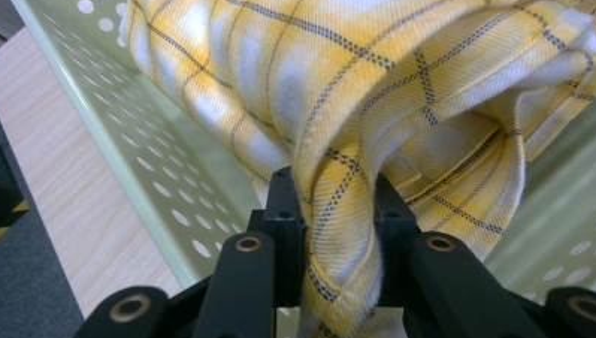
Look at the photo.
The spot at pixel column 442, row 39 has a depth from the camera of 68 mm.
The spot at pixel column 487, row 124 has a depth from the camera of 96 mm.
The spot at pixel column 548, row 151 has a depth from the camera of 158 mm.
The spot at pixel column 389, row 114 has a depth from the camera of 74 mm.
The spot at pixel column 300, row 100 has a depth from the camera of 76 mm.
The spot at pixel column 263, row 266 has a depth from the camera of 63 mm.
